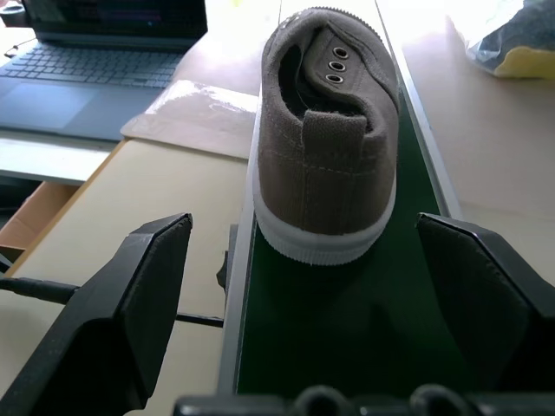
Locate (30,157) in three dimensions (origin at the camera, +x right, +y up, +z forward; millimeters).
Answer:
(-263, 54, 361)

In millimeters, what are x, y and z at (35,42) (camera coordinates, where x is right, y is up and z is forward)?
(-420, 288, 589)

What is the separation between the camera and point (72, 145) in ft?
1.23

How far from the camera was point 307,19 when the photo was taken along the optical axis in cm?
11.7

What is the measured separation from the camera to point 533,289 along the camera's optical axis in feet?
0.21

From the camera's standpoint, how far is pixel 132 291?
6.5cm

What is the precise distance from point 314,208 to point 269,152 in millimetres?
21

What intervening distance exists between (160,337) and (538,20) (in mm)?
399

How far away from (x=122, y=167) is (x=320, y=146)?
18.8 cm

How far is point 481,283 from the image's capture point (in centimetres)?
7.4

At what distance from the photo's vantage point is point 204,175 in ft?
0.73

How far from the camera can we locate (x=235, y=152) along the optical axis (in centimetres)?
23.4

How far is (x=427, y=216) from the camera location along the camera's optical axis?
0.10m

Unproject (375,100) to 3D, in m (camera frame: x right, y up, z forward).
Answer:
(0.030, 0.033, 0.103)

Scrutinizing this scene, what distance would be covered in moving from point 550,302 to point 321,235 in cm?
5.8

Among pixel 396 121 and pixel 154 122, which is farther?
pixel 154 122

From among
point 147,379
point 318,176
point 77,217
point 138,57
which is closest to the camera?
point 147,379

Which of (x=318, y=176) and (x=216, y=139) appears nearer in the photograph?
(x=318, y=176)

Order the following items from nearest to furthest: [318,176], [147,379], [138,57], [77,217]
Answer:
[147,379] → [318,176] → [77,217] → [138,57]

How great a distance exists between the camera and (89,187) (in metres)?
0.23

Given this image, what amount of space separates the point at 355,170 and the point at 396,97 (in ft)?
0.12

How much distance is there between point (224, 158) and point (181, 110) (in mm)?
73

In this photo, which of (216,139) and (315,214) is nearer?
(315,214)
